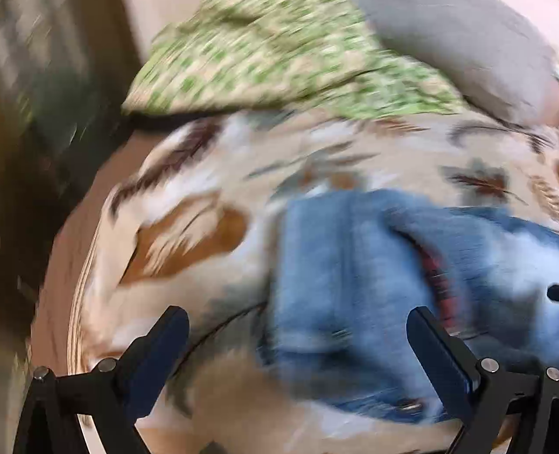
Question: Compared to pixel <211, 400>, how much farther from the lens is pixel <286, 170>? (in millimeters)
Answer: 159 millimeters

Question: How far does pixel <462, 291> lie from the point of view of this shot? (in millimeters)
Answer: 167 millimeters

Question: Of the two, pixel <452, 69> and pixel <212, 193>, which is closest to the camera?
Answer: pixel <212, 193>

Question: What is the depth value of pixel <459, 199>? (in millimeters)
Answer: 286 millimeters

